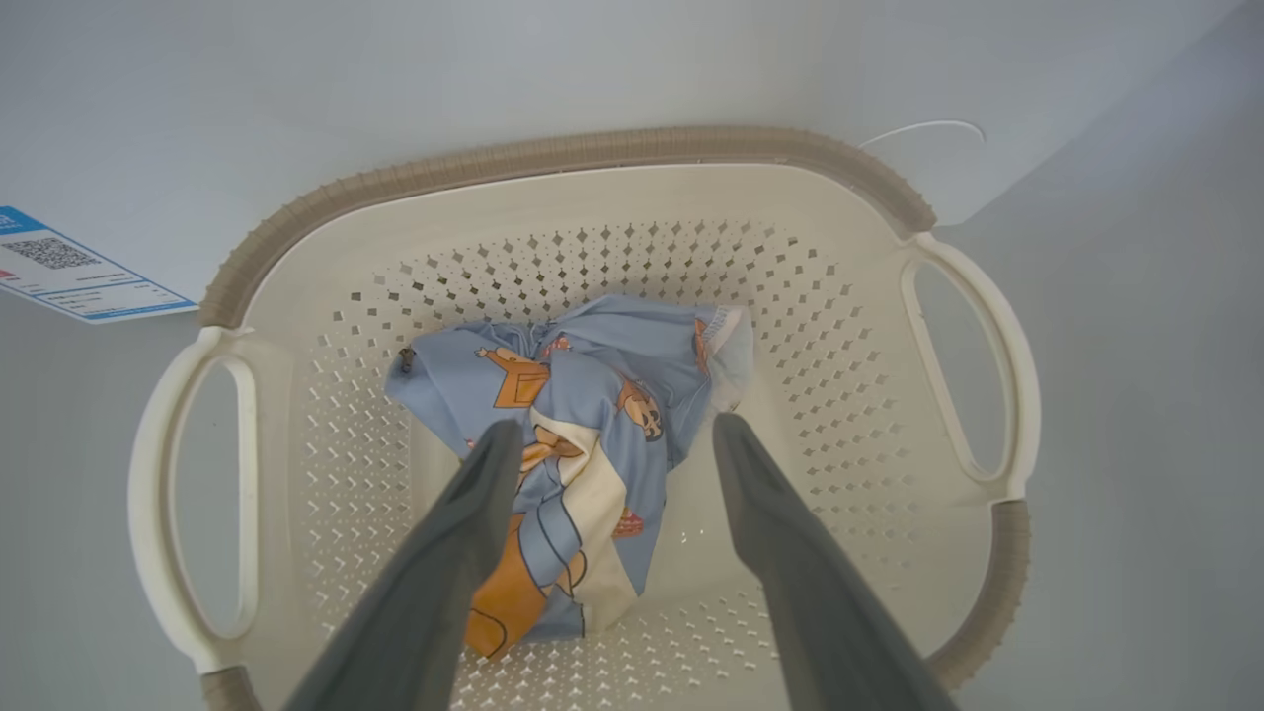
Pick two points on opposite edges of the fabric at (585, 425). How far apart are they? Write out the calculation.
Real size ≈ 15.1 cm
Edge pixels: (558, 319), (631, 602)
Apparent size = sqrt((631 - 558)^2 + (602 - 319)^2) = 292 px
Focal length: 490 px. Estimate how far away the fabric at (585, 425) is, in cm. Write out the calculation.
Distance = focal length * real size / apparent size = 490 * 15.1 / 292 = 25.3 cm
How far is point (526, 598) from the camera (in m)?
0.232
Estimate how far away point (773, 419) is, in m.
0.303
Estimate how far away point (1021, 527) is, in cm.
16.4
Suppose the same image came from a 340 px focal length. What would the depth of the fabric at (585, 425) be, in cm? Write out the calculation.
Distance = focal length * real size / apparent size = 340 * 15.1 / 292 = 17.6 cm
